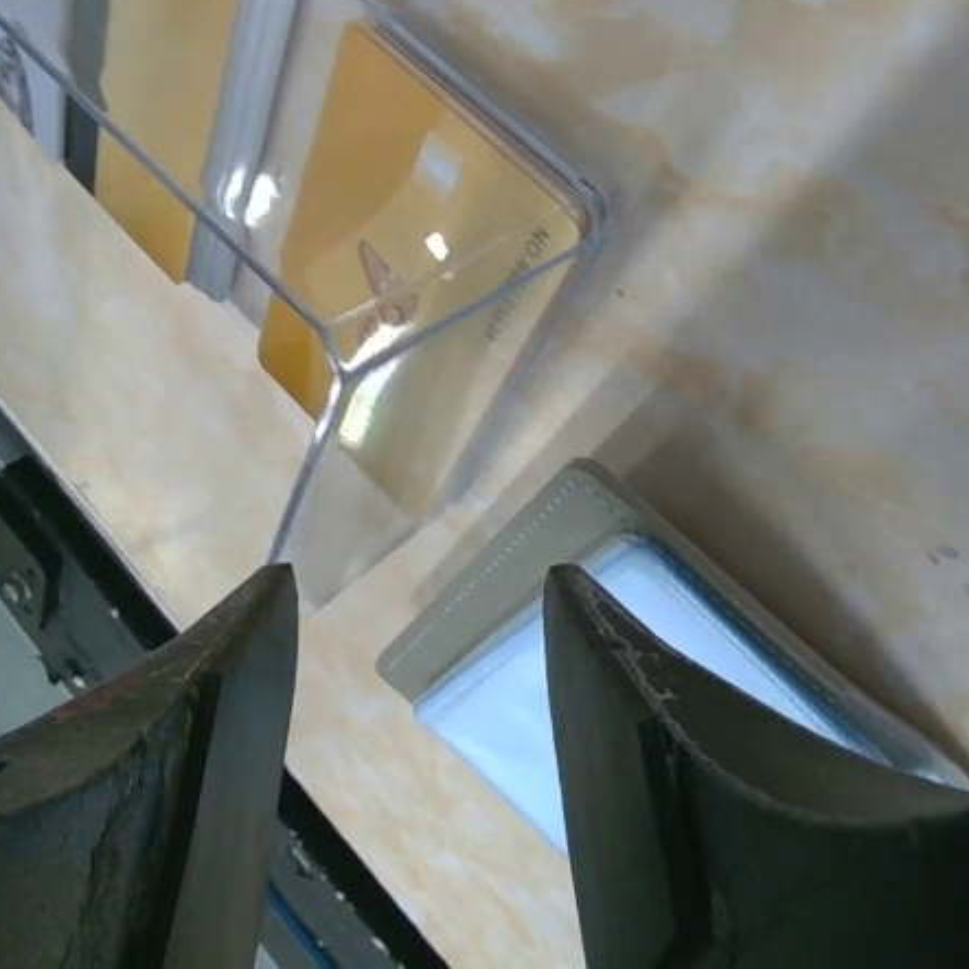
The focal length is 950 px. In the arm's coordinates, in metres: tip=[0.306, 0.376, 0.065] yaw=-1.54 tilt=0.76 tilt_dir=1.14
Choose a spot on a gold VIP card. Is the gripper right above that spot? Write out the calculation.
Gold VIP card: pixel (428, 218)
Going straight down, the gripper lands at: (527, 501)
Error right in the image ≈ -0.034 m
Error up in the image ≈ 0.041 m
Image right, in the arm's axes = (cos(yaw), sin(yaw)) = (cos(-1.54), sin(-1.54)) = (0.031, -1.000)
Image up, in the arm's axes = (-sin(yaw), cos(yaw)) = (1.000, 0.031)
Move = error right · image right + error up · image up = -0.034 · (0.031, -1.000) + 0.041 · (1.000, 0.031) = (0.040, 0.035) m
Target = tip + move = (0.306, 0.376) + (0.040, 0.035) = (0.346, 0.411) m
Distance to move = √(0.040² + 0.035²) = 0.053 m
Lined up (within 0.02 m)? 0.053 ≥ 0.02, so no
